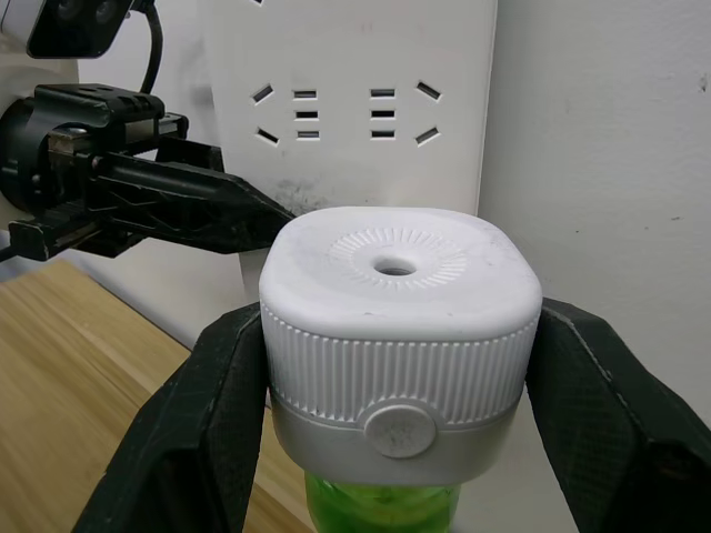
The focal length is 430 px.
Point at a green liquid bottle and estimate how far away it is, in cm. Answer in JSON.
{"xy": [383, 505], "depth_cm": 9.8}
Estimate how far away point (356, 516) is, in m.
0.103
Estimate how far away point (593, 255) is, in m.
0.159
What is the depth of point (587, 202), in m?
0.151
